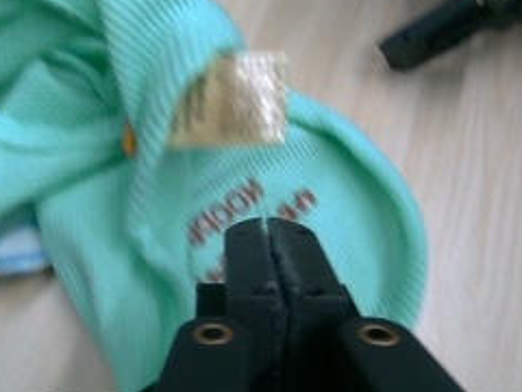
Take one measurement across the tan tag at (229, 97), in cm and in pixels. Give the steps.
True size ≈ 2.3 cm
Edges: (229, 55), (229, 144)
Apparent size = 144 - 55 = 89 px
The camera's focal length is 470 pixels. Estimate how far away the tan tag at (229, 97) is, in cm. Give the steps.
Depth = focal length * true size / apparent size = 470 * 2.3 / 89 = 12.1 cm
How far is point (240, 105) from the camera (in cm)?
12.0
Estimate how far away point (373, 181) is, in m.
0.189
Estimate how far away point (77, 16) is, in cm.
14.9
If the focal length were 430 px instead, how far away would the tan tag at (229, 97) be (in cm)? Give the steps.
Depth = focal length * true size / apparent size = 430 * 2.3 / 89 = 11.1 cm
